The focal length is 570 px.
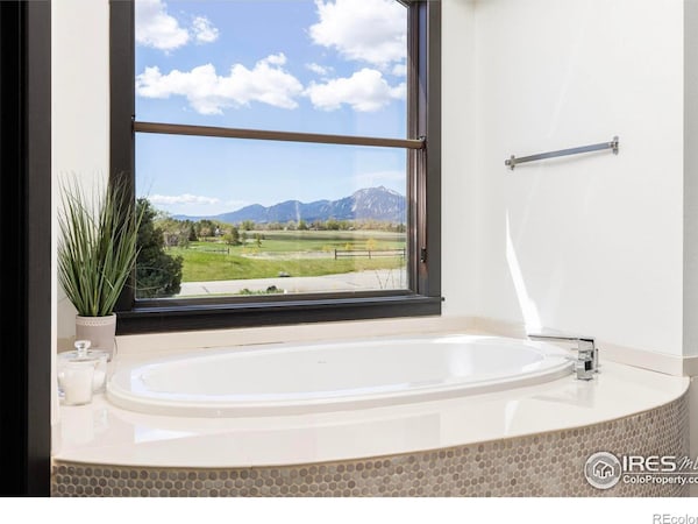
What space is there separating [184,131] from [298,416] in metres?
1.52

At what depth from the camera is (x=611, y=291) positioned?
2.26 metres

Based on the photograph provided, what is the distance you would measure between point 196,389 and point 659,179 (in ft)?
6.13

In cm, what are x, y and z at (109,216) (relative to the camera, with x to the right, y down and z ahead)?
(-92, -18, 222)

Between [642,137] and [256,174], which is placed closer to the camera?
[642,137]

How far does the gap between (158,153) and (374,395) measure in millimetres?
1555

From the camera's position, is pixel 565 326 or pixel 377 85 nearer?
pixel 565 326

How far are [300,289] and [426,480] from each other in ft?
5.25

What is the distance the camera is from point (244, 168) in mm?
2718

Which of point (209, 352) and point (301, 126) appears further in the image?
point (301, 126)

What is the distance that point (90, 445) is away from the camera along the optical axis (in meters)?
1.38

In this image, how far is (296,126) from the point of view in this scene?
2.82m

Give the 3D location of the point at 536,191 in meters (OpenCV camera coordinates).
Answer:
(0.87, -0.33, 2.64)

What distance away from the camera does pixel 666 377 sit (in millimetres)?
1983

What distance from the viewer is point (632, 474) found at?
163 cm

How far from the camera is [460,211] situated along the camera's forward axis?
9.96ft

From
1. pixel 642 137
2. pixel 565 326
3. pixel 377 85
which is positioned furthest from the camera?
pixel 377 85

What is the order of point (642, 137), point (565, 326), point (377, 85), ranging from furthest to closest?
point (377, 85) → point (565, 326) → point (642, 137)

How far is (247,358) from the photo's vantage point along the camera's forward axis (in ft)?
7.60

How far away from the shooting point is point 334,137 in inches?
112

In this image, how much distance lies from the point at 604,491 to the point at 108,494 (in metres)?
1.27

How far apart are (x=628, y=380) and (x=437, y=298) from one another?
1136mm

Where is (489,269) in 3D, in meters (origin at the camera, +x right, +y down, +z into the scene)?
(0.73, 0.04, 2.98)
